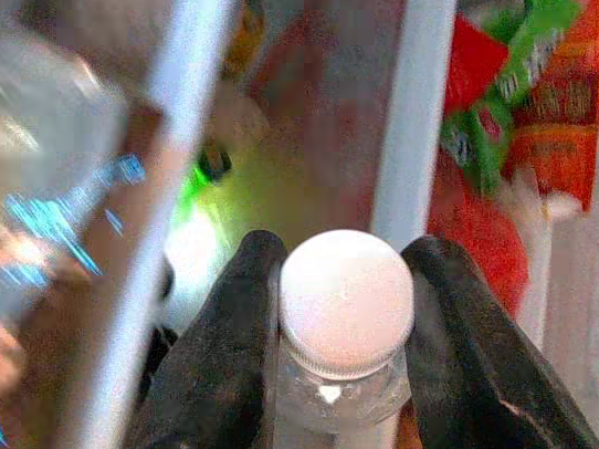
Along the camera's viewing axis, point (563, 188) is 15.6 inches out.
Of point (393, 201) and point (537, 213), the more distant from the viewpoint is point (537, 213).
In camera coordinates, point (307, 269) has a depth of 3.4 inches.
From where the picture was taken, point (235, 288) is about 3.0 inches away.
